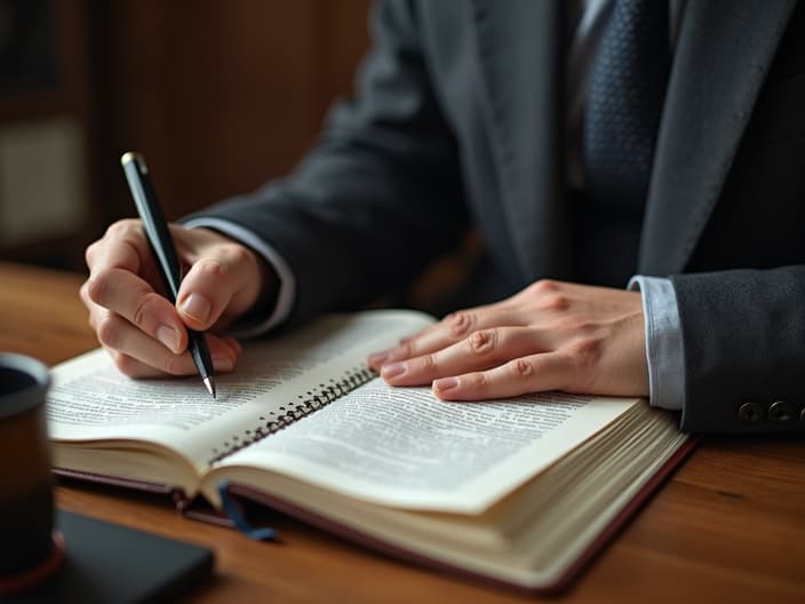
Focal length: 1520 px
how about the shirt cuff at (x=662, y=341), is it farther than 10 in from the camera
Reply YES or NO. YES
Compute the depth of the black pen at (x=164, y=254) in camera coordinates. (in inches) approximately 34.5 in
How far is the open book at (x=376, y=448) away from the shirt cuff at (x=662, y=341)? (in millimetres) approximately 181 mm
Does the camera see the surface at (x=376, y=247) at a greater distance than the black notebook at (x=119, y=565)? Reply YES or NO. YES
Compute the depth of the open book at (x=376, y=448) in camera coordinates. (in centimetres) approximately 72.9 cm
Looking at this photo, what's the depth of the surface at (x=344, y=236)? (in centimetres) approximately 110.2 cm
